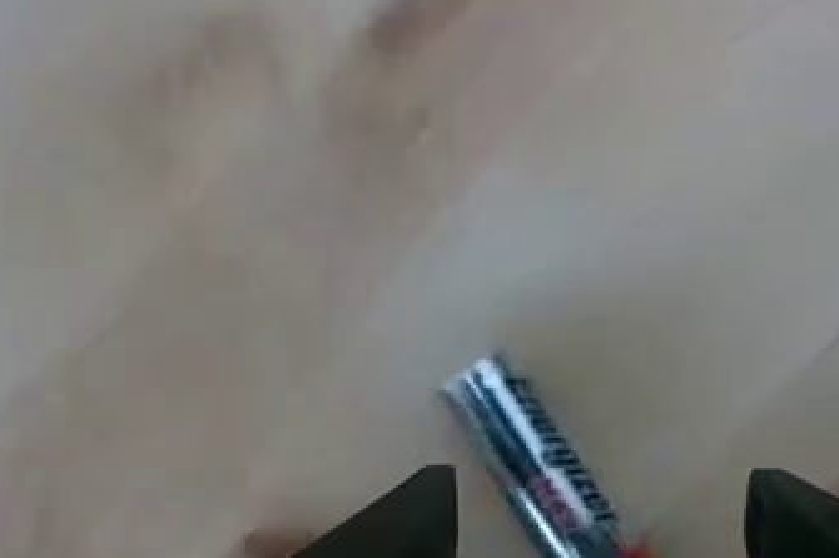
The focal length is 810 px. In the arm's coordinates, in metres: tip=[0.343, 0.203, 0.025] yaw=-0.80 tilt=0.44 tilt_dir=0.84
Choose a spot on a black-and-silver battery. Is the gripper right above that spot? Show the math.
Black-and-silver battery: pixel (564, 544)
Going straight down, the gripper lands at: (604, 500)
Offset right in the image ≈ -0.006 m
Offset up in the image ≈ -0.006 m
Image right, in the arm's axes = (cos(yaw), sin(yaw)) = (cos(-0.80), sin(-0.80)) = (0.697, -0.717)
Image up, in the arm's axes = (-sin(yaw), cos(yaw)) = (0.717, 0.697)
Move = offset right × image right + offset up × image up = -0.006 × (0.697, -0.717) + (-0.006) × (0.717, 0.697) = (-0.008, 0.000) m
Goal = tip + move = (0.343, 0.203) + (-0.008, 0.000) = (0.335, 0.203) m
Length of the move = √((-0.008)² + 0.000²) = 0.008 m
Lined up (within 0.02 m)? 0.008 < 0.02, so yes
